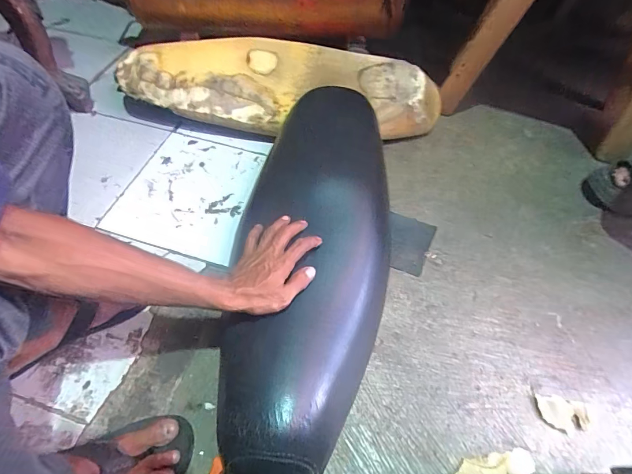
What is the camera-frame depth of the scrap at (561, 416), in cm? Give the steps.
Edges: (535, 406), (590, 421)
Actual span parallel to the image plane ≈ 8.6 cm
Span in the image = √((590 - 535)² + (421 - 406)²) = 57 px
Focal length ≈ 360 px
Distance = focal length · actual span / span in the image = 360 · 8.6 / 57 = 54.3 cm
